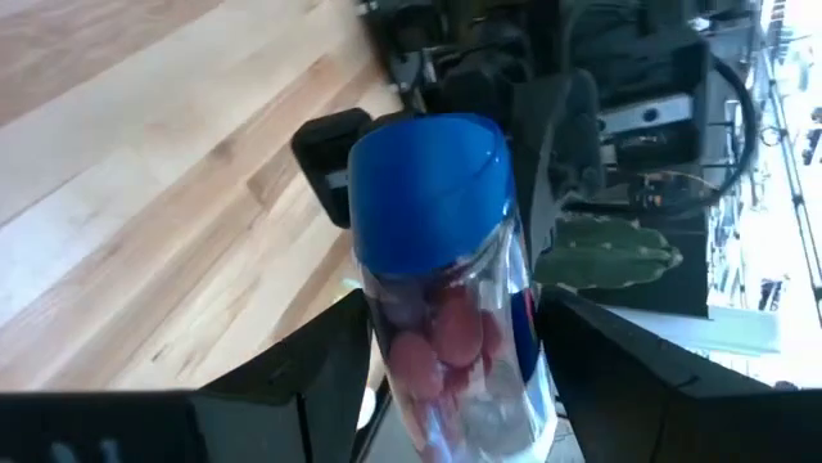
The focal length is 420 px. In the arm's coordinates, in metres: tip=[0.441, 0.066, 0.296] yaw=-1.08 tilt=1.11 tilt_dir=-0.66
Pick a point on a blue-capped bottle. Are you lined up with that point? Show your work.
Blue-capped bottle: pixel (434, 216)
Spot straight below the gripper: (7, 267)
Gap right in the picture ~ -0.024 m (as if seen from straight overhead; perspective puts the point's pixel right of the landing spot)
Gap up in the picture ~ 0.022 m
Picture right, in the arm's axes = (cos(yaw), sin(yaw)) = (cos(-1.08), sin(-1.08)) = (0.471, -0.882)
Picture up, in the arm's axes = (-sin(yaw), cos(yaw)) = (0.882, 0.471)
Move = gap right * picture right + gap up * picture up = -0.024 * (0.471, -0.882) + 0.022 * (0.882, 0.471) = (0.008, 0.032) m
New position = tip + move = (0.441, 0.066) + (0.008, 0.032) = (0.449, 0.098) m
Length of the move = sqrt(0.008**2 + 0.032**2) = 0.033 m
Lined up (within 0.02 m)? 0.033 >= 0.02, so no
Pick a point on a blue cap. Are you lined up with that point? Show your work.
Blue cap: pixel (429, 165)
Spot straight below the gripper: (7, 267)
Gap right in the picture ~ -0.023 m (as if seen from straight overhead; perspective puts the point's pixel right of the landing spot)
Gap up in the picture ~ 0.033 m
Picture right, in the arm's axes = (cos(yaw), sin(yaw)) = (cos(-1.08), sin(-1.08)) = (0.471, -0.882)
Picture up, in the arm's axes = (-sin(yaw), cos(yaw)) = (0.882, 0.471)
Move = gap right * picture right + gap up * picture up = -0.023 * (0.471, -0.882) + 0.033 * (0.882, 0.471) = (0.018, 0.036) m
New position = tip + move = (0.441, 0.066) + (0.018, 0.036) = (0.459, 0.102) m
Length of the move = sqrt(0.018**2 + 0.036**2) = 0.040 m
Lined up (within 0.02 m)? 0.040 >= 0.02, so no
